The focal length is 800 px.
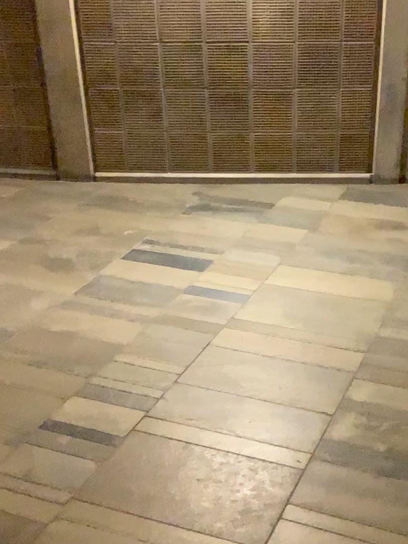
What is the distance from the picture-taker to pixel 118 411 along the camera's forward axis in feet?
8.96

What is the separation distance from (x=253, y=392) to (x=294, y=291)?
2.65ft

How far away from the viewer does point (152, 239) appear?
4.10 meters

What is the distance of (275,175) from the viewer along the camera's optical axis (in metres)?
4.79

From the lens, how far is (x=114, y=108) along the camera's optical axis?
4771 mm

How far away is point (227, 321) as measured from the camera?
129 inches

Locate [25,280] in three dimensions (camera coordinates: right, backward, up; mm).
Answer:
(-816, -3716, -40)

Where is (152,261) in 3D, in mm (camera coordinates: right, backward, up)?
(-246, -3848, 48)

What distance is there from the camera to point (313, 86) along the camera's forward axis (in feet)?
15.0

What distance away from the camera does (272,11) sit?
441cm

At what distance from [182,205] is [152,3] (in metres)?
1.12

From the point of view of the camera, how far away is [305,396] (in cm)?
275

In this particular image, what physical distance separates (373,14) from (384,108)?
1.70 feet

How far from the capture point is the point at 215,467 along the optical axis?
244 cm

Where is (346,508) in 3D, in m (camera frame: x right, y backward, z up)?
(0.41, -2.22, -0.67)
